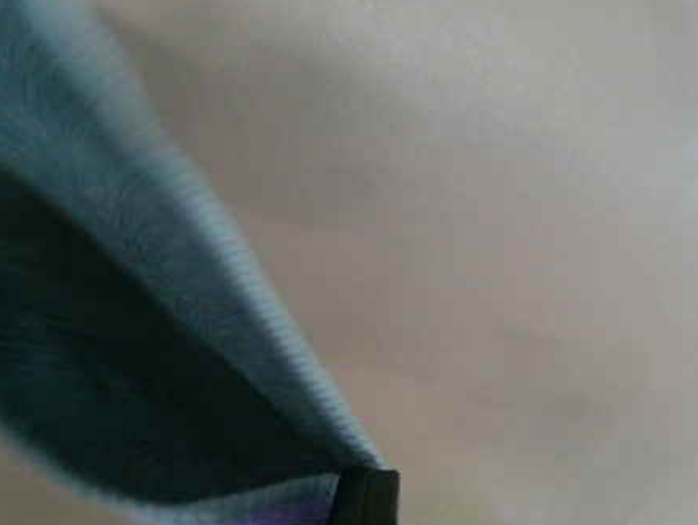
The image puts pixel (302, 272) at a depth of 21.5 inches.
For pixel (167, 3) versus pixel (441, 411), the deeper object is pixel (441, 411).
Pixel (314, 384) sits 8.1 inches from the camera.
Looking through the camera, pixel (23, 107) is about 11.3 inches away.
